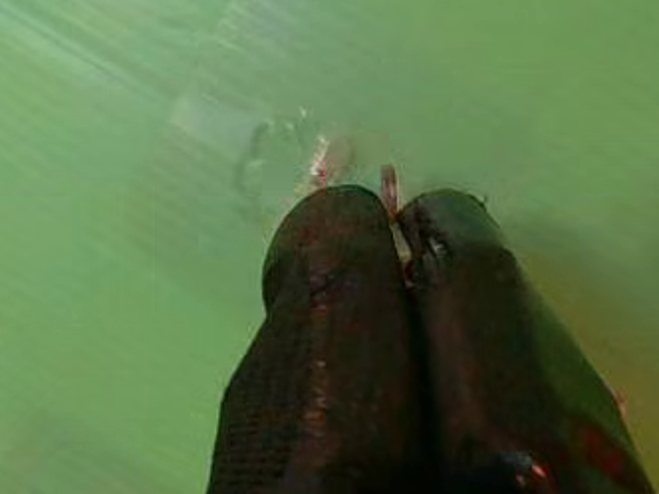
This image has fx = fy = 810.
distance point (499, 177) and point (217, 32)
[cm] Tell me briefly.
Around 5.5cm, point to point.
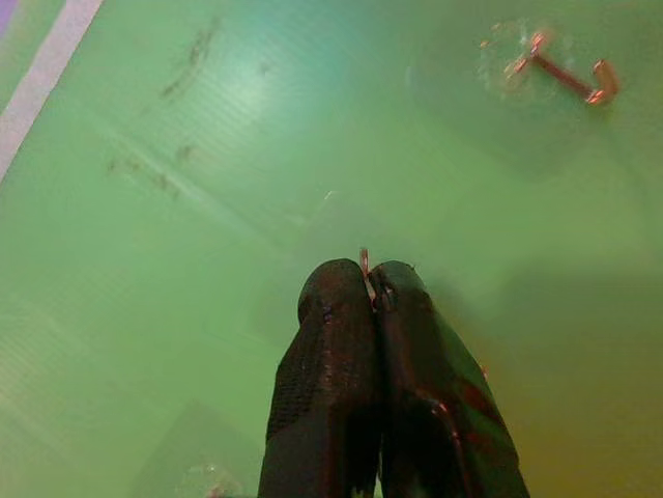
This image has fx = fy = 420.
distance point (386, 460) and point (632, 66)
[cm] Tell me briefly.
Around 14.1cm, point to point.
